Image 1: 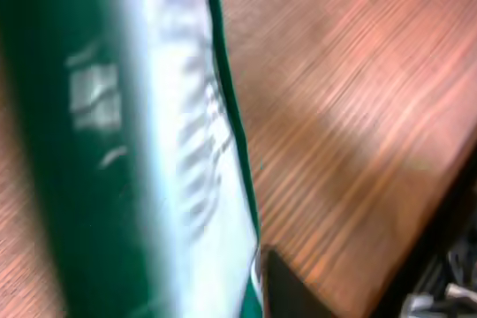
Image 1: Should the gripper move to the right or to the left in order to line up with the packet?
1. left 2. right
1
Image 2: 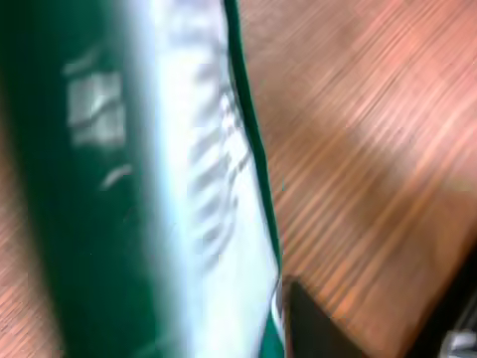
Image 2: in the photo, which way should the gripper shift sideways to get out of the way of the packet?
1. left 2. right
2
